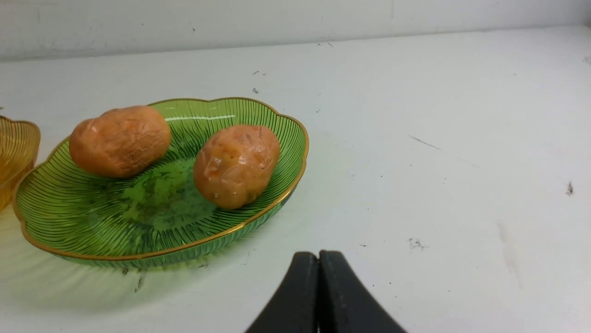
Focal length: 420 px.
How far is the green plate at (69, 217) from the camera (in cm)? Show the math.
Real size ≈ 23.0 cm
Edge pixels: (27, 240), (305, 129)
Size in the image = √((305 − 27)² + (240 − 129)²) = 299 px
Depth = focal length × real size ÷ size in the image = 420 × 23.0 ÷ 299 = 32.3 cm
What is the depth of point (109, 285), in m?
0.312
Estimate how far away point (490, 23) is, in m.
0.706
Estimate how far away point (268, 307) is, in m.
0.086
